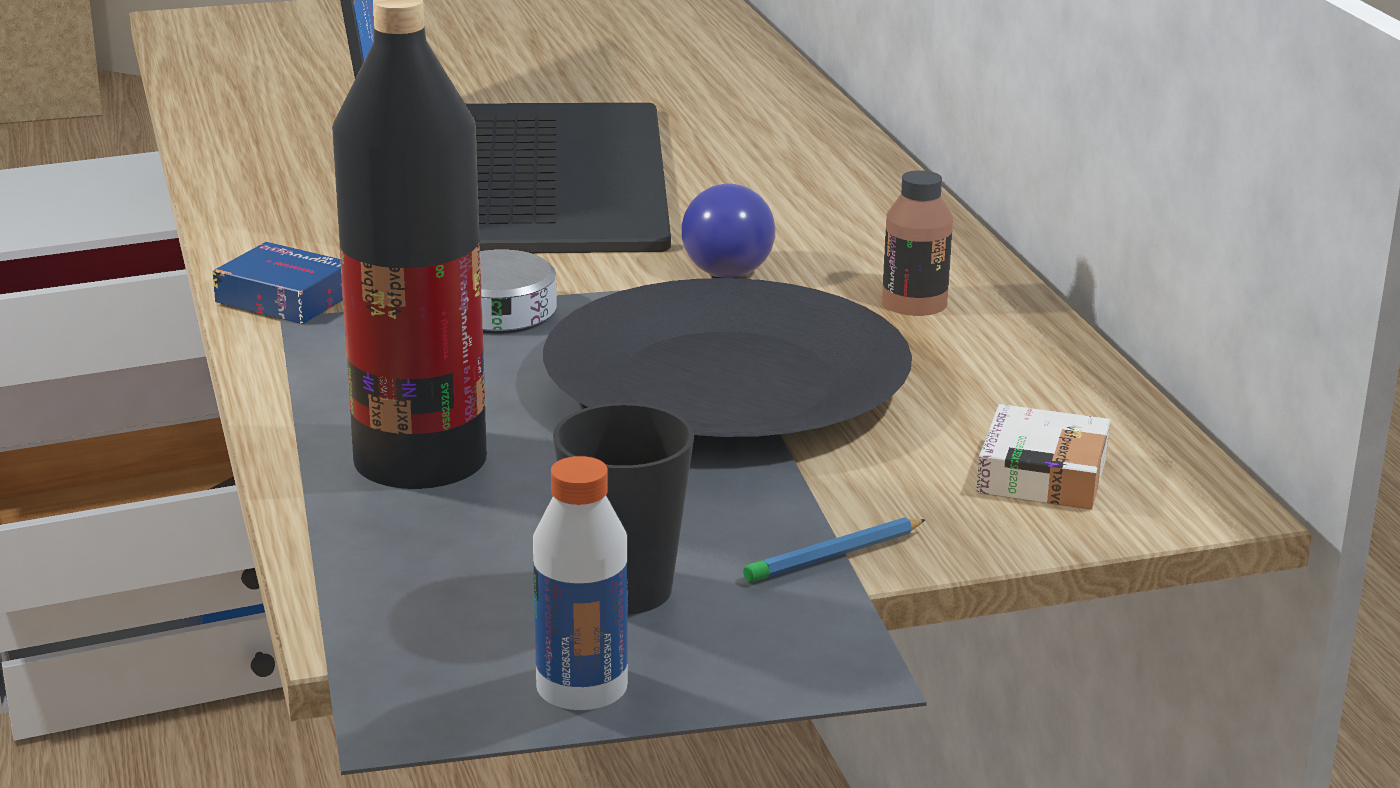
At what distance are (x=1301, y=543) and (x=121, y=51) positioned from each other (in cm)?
361.2

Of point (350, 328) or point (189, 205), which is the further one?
point (189, 205)

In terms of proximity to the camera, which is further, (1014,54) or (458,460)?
(1014,54)

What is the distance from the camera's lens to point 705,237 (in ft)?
5.704

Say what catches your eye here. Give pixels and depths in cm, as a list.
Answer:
- plate (730,355): 163.8 cm
- bottle (580,590): 120.6 cm

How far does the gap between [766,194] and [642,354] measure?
0.350 meters

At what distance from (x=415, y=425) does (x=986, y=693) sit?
2.603ft

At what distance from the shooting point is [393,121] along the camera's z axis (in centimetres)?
135.9

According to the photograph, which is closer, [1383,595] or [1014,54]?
[1014,54]

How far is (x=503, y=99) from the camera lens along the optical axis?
2.154 metres

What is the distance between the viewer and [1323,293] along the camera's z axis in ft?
4.651

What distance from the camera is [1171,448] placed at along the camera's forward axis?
1.531m

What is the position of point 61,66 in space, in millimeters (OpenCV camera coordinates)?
(-1217, -624, 4317)

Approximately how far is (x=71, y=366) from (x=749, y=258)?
0.908m

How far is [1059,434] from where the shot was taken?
1486mm

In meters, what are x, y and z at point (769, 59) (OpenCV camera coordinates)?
(0.070, -0.336, 2.273)

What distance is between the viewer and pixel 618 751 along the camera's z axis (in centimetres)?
252.9

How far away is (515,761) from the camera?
8.235ft
